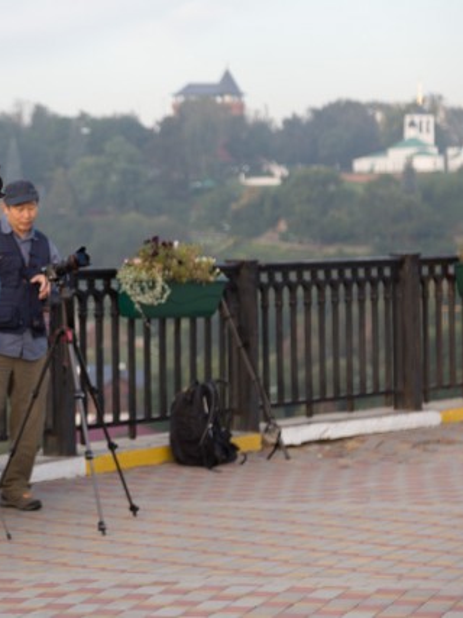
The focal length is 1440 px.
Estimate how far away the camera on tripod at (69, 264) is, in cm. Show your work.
Edge pixels: (46, 278), (88, 254)
Physical span ~ 26.2 cm
Apparent span = sqrt((88 - 46)**2 + (278 - 254)**2) = 48 px
Depth = focal length * physical span / apparent span = 1440 * 26.2 / 48 = 786.0 cm
